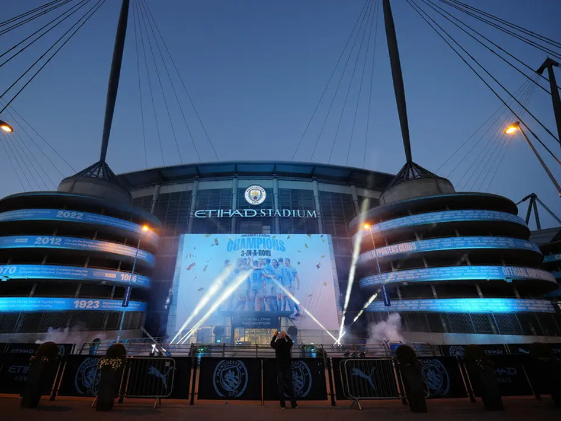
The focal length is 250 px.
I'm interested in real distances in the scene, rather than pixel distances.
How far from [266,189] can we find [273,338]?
33.1 meters

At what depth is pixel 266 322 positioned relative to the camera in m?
26.3

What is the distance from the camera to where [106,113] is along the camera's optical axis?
1336 inches

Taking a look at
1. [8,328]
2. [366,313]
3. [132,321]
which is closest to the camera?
[8,328]

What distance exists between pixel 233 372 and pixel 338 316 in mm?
22842

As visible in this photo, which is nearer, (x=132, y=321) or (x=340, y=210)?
(x=132, y=321)

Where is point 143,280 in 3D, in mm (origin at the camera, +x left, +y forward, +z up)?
(16705, 28981, -8429)

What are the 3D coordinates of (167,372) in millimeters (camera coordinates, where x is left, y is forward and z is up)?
(3781, 8024, -5349)

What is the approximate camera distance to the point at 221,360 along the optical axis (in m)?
8.58

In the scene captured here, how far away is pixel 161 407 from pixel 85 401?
283 centimetres

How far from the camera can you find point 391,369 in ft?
29.3

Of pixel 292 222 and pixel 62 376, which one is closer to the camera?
pixel 62 376

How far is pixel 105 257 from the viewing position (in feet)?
89.5

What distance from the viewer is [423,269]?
28.3 m

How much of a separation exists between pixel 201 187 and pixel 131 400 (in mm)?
34490

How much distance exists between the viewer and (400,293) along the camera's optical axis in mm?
30111

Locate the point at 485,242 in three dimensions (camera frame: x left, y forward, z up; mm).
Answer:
(-20888, 28353, -3363)

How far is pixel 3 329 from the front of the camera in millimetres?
19832

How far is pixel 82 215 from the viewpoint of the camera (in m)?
26.0

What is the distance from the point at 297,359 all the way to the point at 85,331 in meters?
24.3

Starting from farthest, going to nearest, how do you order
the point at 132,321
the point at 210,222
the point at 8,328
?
the point at 210,222, the point at 132,321, the point at 8,328

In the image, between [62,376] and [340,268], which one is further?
[340,268]

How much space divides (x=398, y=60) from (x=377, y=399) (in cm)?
4571
